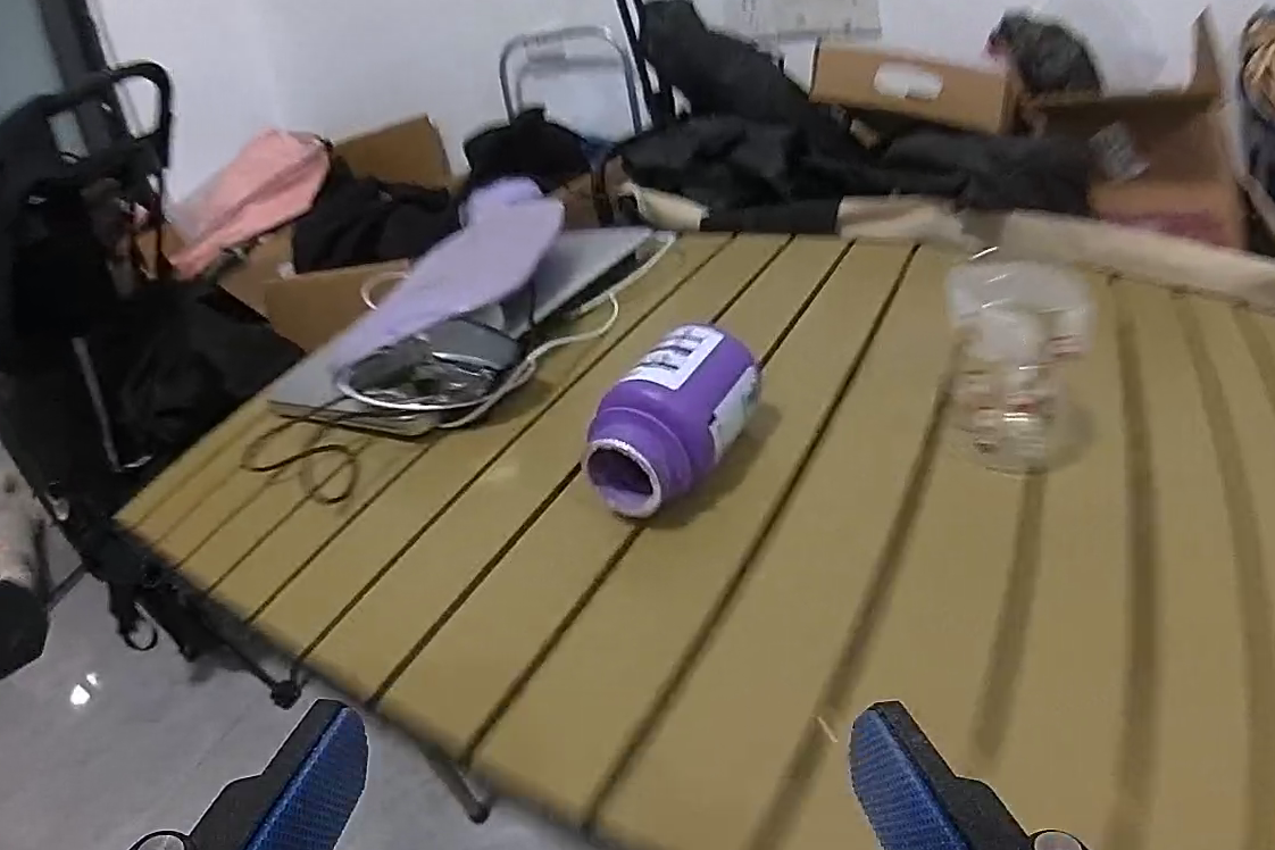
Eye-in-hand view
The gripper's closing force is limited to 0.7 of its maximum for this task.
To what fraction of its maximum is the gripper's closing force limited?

The closing force is limited to 0.7 of its maximum.

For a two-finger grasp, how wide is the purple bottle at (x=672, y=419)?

62 mm

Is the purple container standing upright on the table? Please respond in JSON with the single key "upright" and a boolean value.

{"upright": false}

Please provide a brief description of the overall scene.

A slatted, tan-coloured table stands in a cluttered room and holds a container lying on its side, a clear cup-like item, and a laptop-like device with cables on top of it. Behind the table, cardboard boxes and dark fabric items are piled against a pale wall. Two blue-and-black gripper fingers are visible at the bottom of the view.

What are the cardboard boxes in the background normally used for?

Cardboard boxes are normally used for storing or transporting goods.

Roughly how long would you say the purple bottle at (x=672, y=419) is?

108 mm

